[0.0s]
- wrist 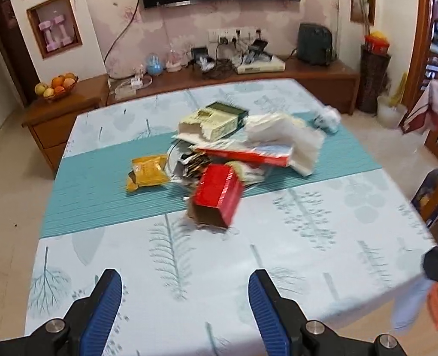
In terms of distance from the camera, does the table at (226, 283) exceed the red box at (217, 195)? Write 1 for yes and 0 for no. 0
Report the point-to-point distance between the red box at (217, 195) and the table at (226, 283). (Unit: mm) 122
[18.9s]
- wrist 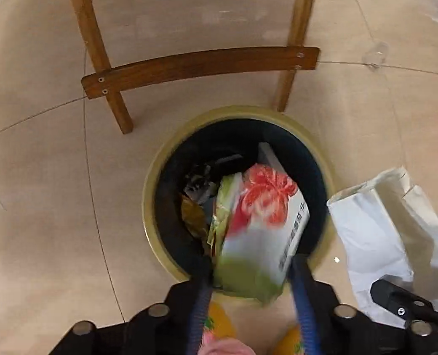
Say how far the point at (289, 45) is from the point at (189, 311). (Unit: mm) 453
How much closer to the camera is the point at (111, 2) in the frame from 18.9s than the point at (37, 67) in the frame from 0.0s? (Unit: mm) 760
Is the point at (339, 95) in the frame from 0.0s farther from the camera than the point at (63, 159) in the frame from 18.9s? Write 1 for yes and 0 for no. 1
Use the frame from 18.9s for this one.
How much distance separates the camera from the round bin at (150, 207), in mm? 290
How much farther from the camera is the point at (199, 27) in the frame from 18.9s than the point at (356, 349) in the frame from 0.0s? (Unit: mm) 490
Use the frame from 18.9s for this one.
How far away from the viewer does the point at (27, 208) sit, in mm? 517
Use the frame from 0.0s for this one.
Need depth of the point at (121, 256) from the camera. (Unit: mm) 347
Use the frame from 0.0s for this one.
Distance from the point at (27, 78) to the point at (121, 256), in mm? 3265
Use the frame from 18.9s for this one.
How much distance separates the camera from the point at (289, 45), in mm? 409
